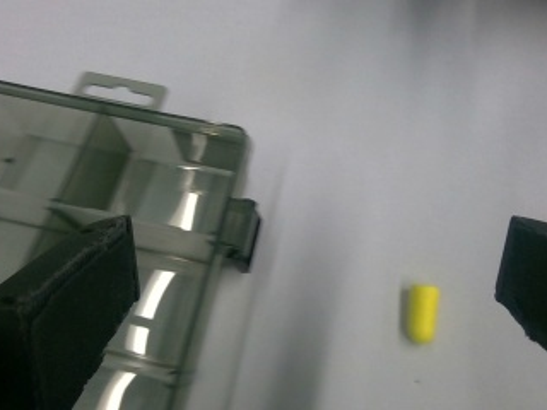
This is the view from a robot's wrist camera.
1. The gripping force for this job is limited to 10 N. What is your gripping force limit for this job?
10 N
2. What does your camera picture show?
It shows a clear compartment case and a small yellow cylinder on a pale surface, seen between two dark gripper fingers.
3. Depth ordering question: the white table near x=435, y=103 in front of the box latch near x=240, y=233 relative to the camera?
No
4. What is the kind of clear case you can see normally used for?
Storing and sorting small items
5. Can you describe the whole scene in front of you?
A clear plastic case split into compartments lies on the left of a plain, pale surface, with a hanging tab on its far edge and a latch on its side. A small yellow cylinder sits by itself to the right of the case. My two dark gripper fingers show at the left and right edges of the view.
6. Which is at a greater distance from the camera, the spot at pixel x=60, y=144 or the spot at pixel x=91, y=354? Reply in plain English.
Depth comparison of the spot at pixel x=60, y=144 and the spot at pixel x=91, y=354: the farther is the spot at pixel x=60, y=144.
